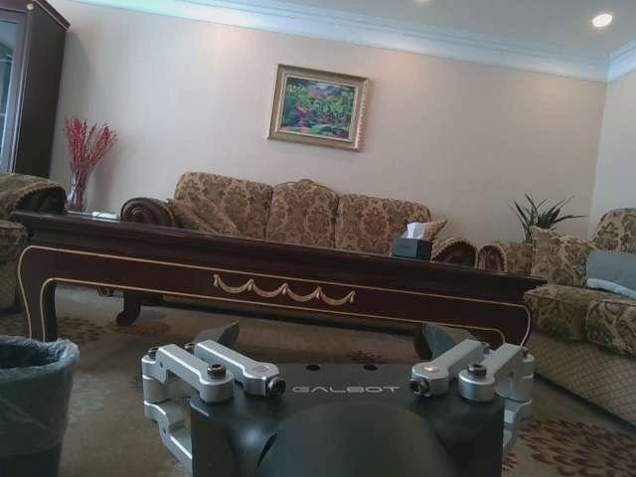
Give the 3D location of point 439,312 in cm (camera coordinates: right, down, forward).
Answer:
(42.2, 23.8, 129.6)

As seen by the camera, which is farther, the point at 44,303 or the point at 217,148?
the point at 217,148

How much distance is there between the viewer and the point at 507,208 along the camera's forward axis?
11.466 ft

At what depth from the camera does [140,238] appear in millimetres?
1215

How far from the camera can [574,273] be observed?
202.5cm

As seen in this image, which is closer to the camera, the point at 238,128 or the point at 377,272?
the point at 377,272

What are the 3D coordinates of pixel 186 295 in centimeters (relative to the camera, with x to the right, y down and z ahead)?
(-40.5, 17.4, 123.9)

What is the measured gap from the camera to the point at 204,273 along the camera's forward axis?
1244 mm

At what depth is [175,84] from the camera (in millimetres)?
3350

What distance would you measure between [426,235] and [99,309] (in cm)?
207.0

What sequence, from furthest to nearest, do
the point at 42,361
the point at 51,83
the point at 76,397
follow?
the point at 51,83 > the point at 76,397 > the point at 42,361

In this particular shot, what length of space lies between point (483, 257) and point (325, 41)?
231.7 cm

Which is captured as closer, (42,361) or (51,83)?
(42,361)

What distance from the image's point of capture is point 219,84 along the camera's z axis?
11.052 ft

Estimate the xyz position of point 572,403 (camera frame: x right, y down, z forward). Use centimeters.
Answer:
(106.8, 67.1, 158.4)

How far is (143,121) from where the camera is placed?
333.9cm

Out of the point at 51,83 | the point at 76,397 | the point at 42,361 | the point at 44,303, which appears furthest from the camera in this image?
the point at 51,83

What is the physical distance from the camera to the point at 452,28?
3.404 metres

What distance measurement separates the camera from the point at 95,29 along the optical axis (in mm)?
3312

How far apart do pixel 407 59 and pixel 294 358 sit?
2.898 meters

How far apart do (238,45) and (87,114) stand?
142.4 cm

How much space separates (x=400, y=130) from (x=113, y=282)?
9.386ft

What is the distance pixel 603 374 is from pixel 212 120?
10.353 feet
